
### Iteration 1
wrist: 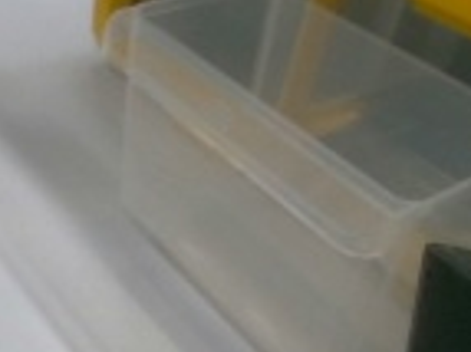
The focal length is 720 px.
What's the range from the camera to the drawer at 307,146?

19 cm.

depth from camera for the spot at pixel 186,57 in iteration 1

22 cm.

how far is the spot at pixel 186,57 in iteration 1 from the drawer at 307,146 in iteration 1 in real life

5 cm.


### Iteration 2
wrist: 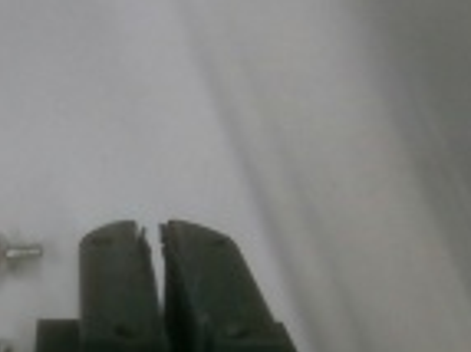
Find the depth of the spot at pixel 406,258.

16 cm.

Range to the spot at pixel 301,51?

18 cm.

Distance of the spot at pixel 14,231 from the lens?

15 cm.

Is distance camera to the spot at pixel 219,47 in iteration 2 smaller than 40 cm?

Yes.

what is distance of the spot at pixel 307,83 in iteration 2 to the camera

17 cm.


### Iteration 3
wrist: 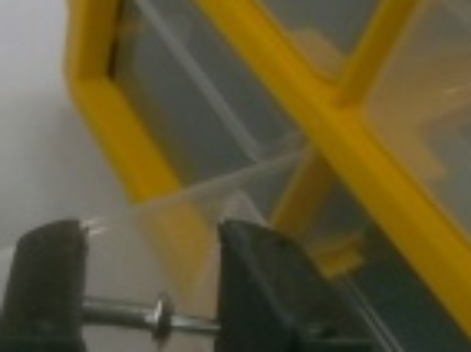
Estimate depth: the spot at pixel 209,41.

24 cm.


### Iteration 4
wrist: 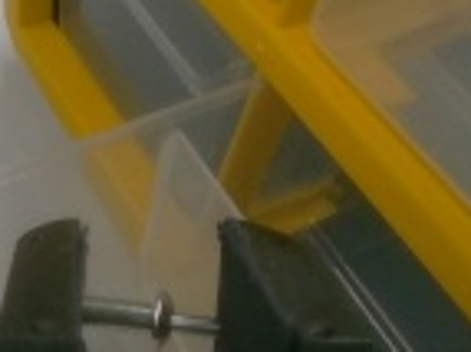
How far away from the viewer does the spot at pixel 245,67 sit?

18 cm.

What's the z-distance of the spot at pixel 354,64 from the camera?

16 cm.

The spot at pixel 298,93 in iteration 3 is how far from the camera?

21 cm.

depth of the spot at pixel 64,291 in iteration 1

27 cm.

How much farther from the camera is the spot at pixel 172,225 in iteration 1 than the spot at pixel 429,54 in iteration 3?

8 cm.

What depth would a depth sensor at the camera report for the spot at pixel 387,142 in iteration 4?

16 cm.

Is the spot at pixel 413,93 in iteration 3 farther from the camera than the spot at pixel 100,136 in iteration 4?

Yes.

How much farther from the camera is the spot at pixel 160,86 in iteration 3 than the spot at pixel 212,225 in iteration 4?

11 cm.

